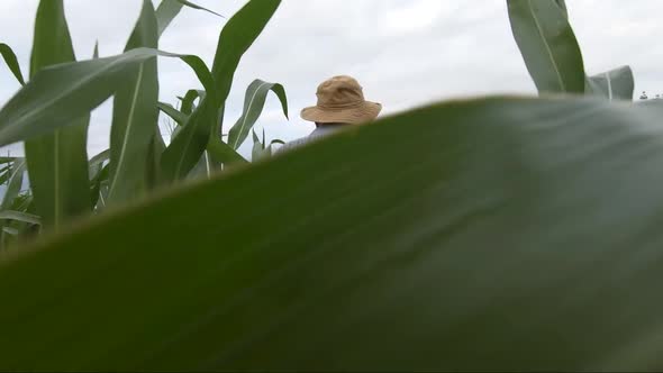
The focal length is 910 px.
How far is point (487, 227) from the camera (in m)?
1.378
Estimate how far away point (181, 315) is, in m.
1.370
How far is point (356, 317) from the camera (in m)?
1.372
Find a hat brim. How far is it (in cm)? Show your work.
Position in the image: (343, 114)
Opposite edges: (301, 116), (381, 110)
Span in the image = sqrt((381 - 301)^2 + (116 - 110)^2) = 80 px
Physical span ≈ 32.0 cm
Depth = focal length * physical span / span in the image = 910 * 32.0 / 80 = 364.0 cm
